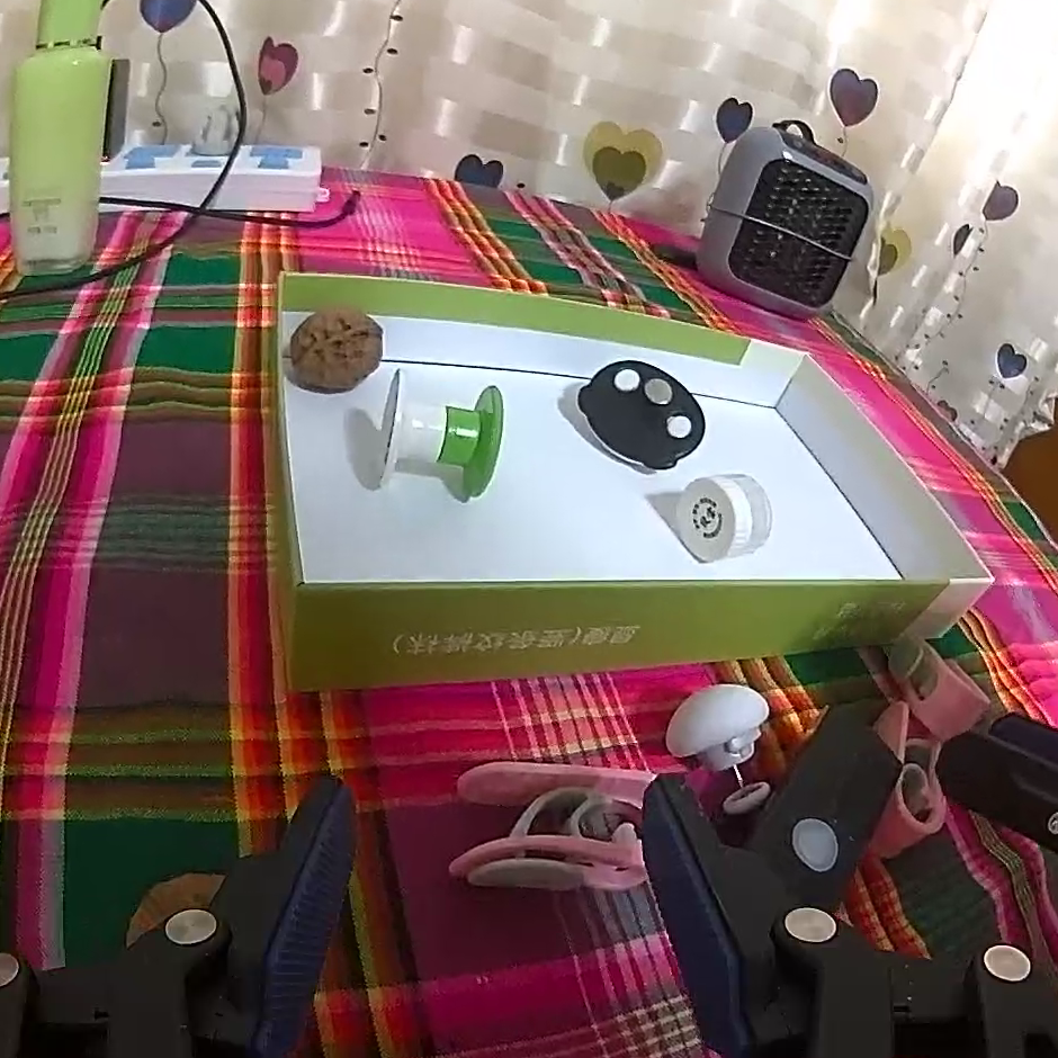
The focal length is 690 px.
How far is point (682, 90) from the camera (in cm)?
46.4
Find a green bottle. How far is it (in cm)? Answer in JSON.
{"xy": [56, 101], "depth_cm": 18.8}
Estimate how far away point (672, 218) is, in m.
0.558
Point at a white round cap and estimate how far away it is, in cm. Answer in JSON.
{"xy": [725, 513], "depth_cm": 20.7}
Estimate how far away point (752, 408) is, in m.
0.309
